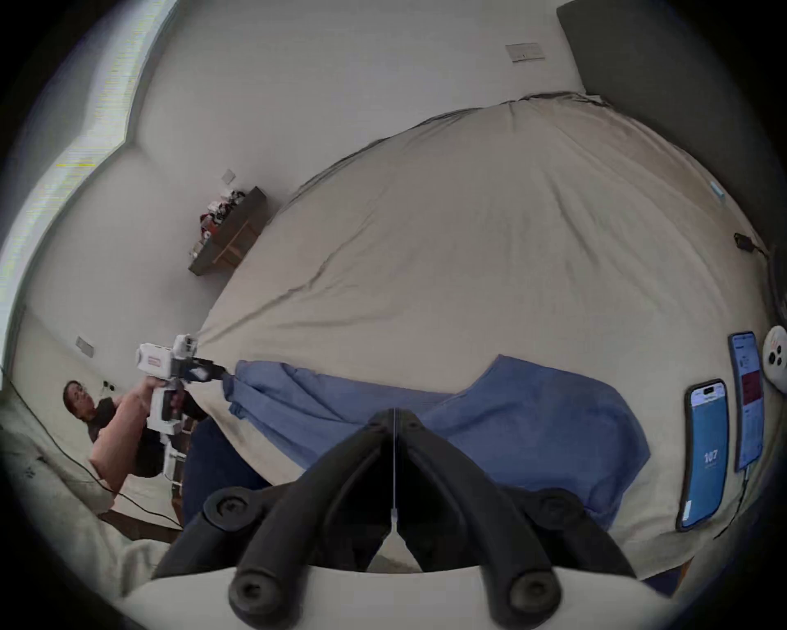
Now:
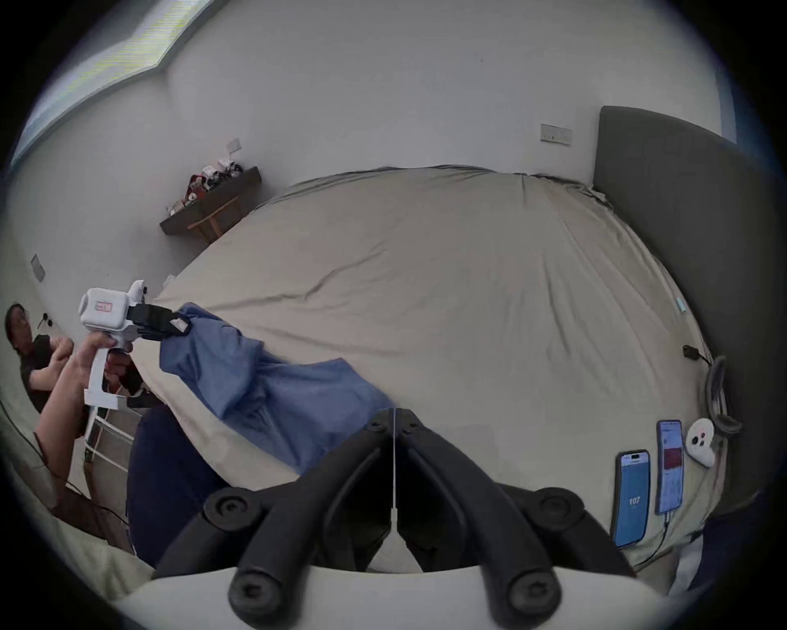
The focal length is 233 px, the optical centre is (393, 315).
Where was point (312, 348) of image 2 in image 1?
[318, 331]
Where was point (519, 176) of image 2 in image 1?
[506, 104]
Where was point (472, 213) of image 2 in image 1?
[461, 152]
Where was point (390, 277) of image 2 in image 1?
[383, 240]
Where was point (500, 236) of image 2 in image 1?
[493, 163]
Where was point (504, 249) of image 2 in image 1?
[498, 175]
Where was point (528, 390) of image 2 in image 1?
[550, 321]
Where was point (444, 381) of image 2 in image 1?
[445, 331]
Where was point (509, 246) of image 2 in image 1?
[504, 169]
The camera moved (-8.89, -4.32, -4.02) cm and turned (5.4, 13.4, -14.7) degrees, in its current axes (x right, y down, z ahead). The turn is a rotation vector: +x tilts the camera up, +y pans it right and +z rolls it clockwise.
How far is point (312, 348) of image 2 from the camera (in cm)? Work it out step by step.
In image 1: (318, 331)
Lens distortion: small
With the camera's turn undone = (318, 331) rotated by (-5.4, -13.4, 14.7) degrees = (246, 327)
Disparity in x = 246 - 312 = -66 px
Pixels from centre = 246 - 393 = -147 px
Depth = (focal length · move right - pixels from centre · move ahead) / disparity = (233 · (-8.89) - (-147) · (-4.02)) / (-66) = (-2071.37 - 590.94) / (-66) = -2662.31 / (-66) = 40.3 cm
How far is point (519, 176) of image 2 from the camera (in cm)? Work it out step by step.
In image 1: (506, 104)
Lens distortion: too large to triangulate
Estimated depth ≈ 96.2 cm
